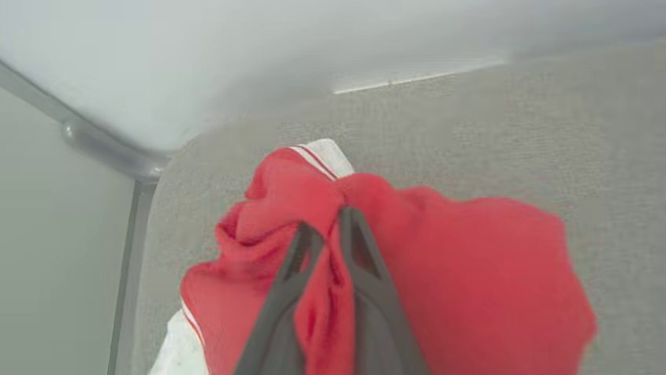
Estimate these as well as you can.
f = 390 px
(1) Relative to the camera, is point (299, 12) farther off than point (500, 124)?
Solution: Yes
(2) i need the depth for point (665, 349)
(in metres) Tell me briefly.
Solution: Point (665, 349) sits 0.227 m from the camera.
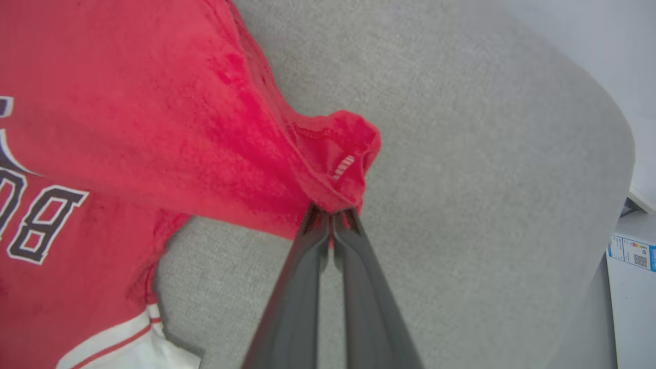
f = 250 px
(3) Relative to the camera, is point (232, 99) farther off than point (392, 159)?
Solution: No
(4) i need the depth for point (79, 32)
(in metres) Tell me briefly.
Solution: Point (79, 32) sits 0.153 m from the camera.
